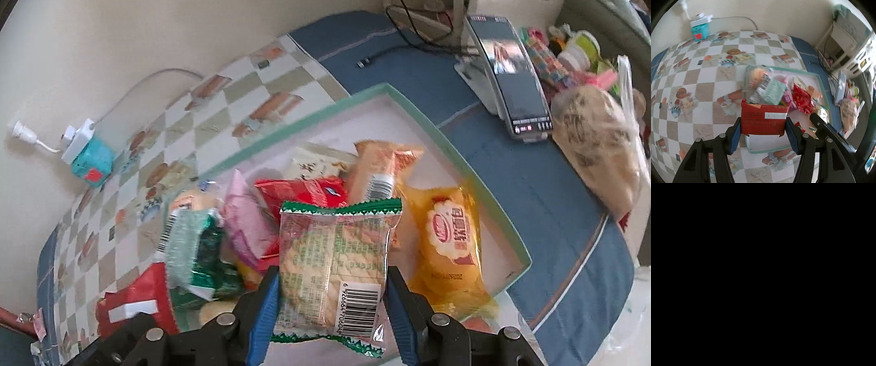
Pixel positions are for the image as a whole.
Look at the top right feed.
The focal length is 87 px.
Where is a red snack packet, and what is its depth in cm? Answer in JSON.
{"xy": [763, 119], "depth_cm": 9.9}
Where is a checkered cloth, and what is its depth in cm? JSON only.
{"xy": [693, 84], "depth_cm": 20.7}
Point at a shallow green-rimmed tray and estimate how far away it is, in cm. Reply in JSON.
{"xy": [822, 84], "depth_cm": 28.4}
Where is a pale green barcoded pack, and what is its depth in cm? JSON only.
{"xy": [772, 90], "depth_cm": 17.3}
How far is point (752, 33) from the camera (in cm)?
35.2
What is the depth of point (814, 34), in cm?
39.9
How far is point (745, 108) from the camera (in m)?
0.10
